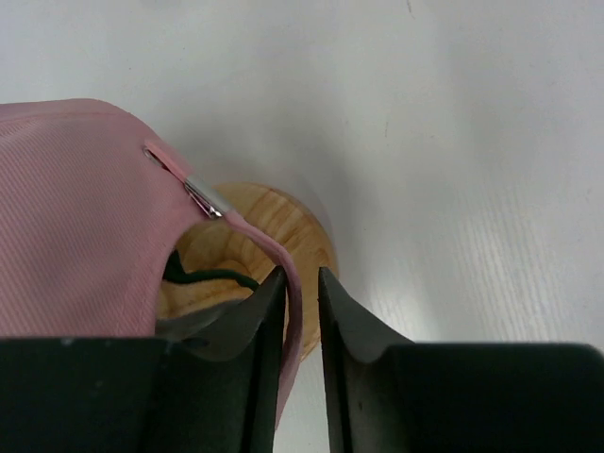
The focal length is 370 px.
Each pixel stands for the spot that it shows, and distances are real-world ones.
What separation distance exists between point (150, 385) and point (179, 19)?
36.2 cm

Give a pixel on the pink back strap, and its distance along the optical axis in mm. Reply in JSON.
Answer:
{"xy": [294, 294], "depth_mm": 135}

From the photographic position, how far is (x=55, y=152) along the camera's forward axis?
135mm

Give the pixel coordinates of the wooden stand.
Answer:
[274, 226]

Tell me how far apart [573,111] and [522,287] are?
0.117 metres

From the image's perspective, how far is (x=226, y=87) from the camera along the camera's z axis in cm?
31.0

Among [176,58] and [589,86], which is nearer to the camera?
[589,86]

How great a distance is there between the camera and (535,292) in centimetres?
24.0

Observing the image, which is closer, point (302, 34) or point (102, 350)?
point (102, 350)

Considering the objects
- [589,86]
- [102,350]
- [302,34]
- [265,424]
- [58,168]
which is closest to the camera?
[102,350]

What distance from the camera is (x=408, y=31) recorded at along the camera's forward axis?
0.264m

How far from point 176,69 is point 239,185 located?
0.126 m

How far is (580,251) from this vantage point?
0.232 meters

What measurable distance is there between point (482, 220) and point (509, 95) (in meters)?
0.084

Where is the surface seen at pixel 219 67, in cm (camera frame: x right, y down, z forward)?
(-7.0, -13.2, 31.2)

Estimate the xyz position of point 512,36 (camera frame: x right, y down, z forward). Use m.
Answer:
(0.139, -0.125, 0.243)

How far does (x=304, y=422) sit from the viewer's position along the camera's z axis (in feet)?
0.953

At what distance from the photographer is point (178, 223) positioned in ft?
0.479

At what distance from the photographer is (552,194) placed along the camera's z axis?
23.6 centimetres
